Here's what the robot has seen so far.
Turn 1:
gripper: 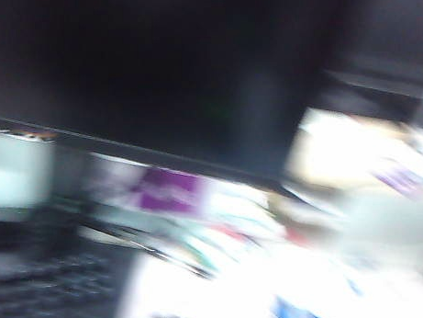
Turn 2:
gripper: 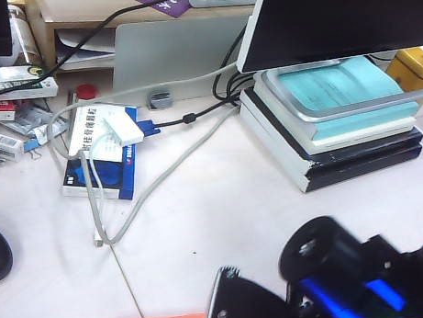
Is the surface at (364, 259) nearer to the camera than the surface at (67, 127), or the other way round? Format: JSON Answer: {"value": "surface at (364, 259)"}
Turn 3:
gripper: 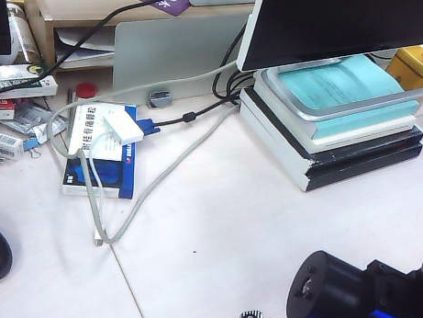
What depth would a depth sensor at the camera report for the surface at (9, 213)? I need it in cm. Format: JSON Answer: {"value_cm": 54.2}
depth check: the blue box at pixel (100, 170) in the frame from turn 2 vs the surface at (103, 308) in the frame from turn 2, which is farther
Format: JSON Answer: {"value": "blue box at pixel (100, 170) in the frame from turn 2"}
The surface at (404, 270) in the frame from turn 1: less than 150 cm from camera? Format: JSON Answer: {"value": true}
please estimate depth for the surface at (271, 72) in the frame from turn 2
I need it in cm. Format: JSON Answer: {"value_cm": 73.1}
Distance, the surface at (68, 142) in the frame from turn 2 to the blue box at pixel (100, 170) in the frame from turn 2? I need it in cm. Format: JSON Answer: {"value_cm": 9.2}
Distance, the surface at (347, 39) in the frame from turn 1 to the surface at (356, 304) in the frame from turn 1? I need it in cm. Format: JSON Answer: {"value_cm": 47.1}
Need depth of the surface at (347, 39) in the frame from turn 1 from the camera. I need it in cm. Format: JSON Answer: {"value_cm": 37.3}
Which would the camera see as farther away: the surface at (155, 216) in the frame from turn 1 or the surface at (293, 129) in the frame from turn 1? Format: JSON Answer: {"value": "surface at (155, 216) in the frame from turn 1"}
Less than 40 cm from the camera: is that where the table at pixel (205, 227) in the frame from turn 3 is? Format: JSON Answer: {"value": false}
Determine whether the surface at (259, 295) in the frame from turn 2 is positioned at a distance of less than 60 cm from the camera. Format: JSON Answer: {"value": true}
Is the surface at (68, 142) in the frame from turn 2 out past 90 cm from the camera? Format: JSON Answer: {"value": false}
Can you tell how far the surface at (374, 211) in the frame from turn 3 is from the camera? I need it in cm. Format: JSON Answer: {"value_cm": 68.9}
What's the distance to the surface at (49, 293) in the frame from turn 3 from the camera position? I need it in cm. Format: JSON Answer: {"value_cm": 47.9}
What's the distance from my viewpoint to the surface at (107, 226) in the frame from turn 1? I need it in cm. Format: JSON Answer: {"value_cm": 64.9}
